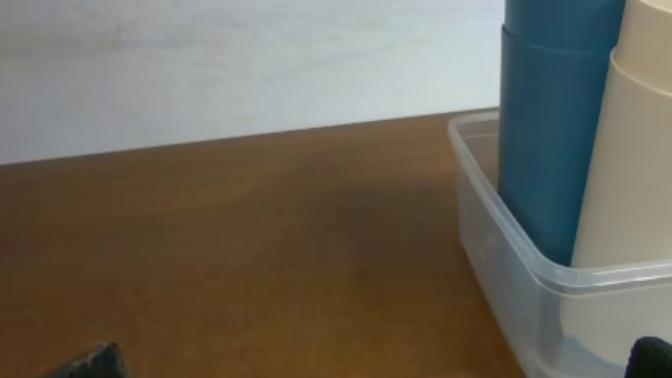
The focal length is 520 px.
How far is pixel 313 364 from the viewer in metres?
0.320

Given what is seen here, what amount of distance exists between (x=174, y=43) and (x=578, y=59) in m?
0.444

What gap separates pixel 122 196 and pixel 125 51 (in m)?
0.162

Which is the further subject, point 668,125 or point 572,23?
point 572,23

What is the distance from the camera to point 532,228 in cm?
33.2

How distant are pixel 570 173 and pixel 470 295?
0.373 ft

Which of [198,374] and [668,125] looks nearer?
[668,125]

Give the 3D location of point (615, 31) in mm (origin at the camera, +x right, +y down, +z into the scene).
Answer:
(139, -79, 245)

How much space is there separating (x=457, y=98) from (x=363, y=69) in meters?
0.125

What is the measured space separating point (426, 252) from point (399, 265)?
0.026m

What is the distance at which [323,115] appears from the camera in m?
0.630

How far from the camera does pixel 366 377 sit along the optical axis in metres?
0.307

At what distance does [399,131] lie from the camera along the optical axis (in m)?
0.604

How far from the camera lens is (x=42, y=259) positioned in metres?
0.449

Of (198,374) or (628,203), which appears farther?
(198,374)

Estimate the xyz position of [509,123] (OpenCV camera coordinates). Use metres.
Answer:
(0.108, -0.040, 0.312)

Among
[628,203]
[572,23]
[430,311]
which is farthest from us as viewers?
[430,311]

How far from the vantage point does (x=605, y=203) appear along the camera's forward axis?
9.67 inches

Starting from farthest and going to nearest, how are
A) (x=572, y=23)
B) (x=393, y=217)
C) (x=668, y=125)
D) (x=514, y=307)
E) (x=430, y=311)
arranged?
(x=393, y=217) > (x=430, y=311) > (x=514, y=307) > (x=572, y=23) > (x=668, y=125)

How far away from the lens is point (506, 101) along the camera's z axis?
0.309m

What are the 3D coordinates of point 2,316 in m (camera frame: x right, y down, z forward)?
(-0.236, 0.091, 0.390)

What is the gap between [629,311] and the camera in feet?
0.760

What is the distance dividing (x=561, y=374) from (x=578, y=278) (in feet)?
0.246
